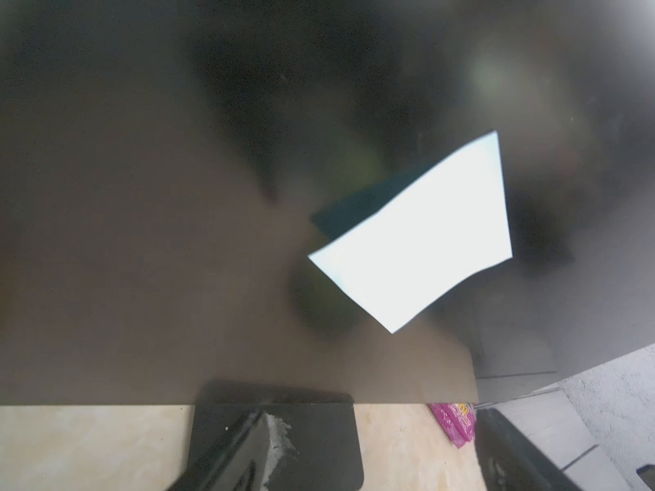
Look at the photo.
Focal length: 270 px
With respect to the gripper, is the note located on the left or on the right?
Right
up or down in the picture so the gripper points at the note
Up
Please report the distance between the lens and the note. Give it in cm.
12.5 cm
